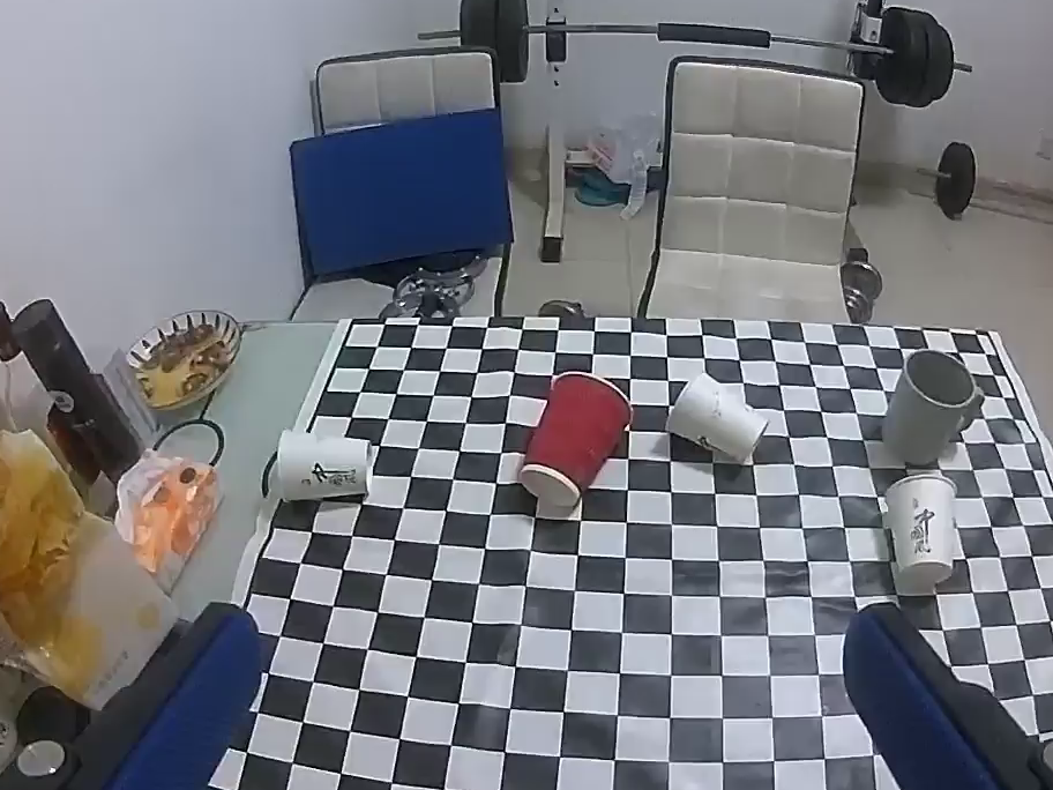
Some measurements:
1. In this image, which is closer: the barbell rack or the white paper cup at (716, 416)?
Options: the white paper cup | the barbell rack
the white paper cup
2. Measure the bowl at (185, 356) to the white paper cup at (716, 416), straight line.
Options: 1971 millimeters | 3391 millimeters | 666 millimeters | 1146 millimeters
666 millimeters
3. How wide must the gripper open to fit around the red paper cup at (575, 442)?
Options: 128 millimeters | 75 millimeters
75 millimeters
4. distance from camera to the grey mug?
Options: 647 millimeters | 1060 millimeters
647 millimeters
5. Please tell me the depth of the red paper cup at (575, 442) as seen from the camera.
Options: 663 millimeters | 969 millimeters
663 millimeters
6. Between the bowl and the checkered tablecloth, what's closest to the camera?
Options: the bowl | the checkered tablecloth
the checkered tablecloth
